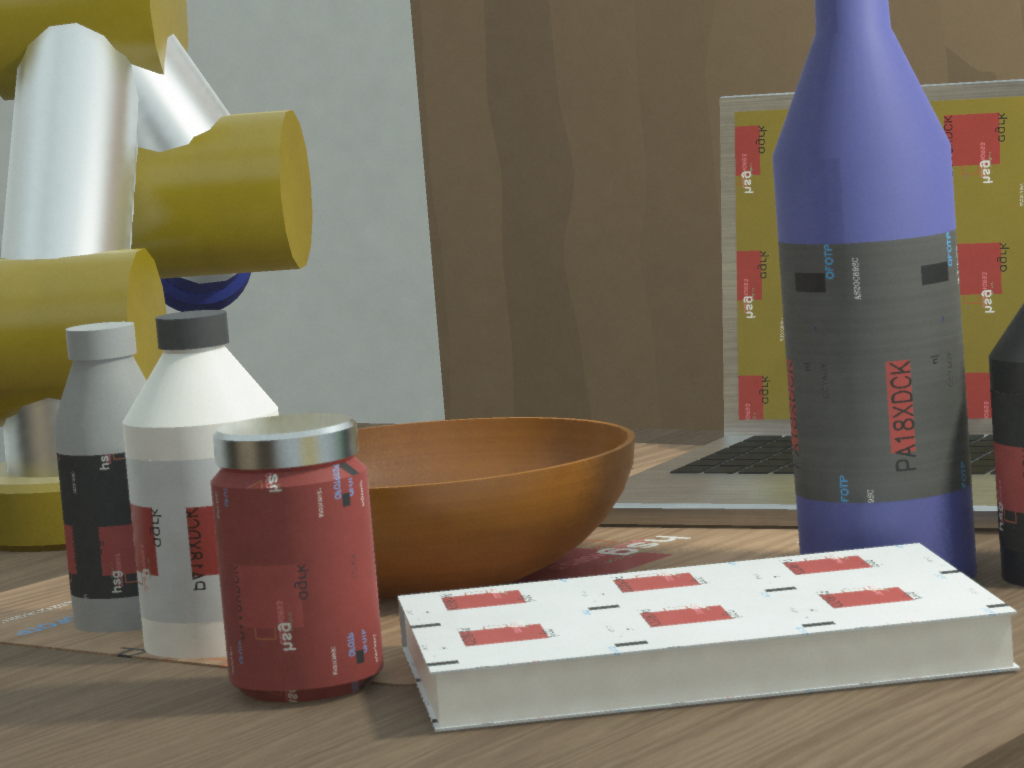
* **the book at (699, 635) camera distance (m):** 1.18
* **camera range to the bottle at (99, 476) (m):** 1.38
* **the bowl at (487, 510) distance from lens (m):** 1.35
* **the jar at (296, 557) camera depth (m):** 1.21
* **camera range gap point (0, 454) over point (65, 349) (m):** 2.42
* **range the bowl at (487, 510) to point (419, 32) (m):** 0.78
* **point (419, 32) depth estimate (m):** 2.08
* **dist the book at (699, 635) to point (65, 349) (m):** 0.53
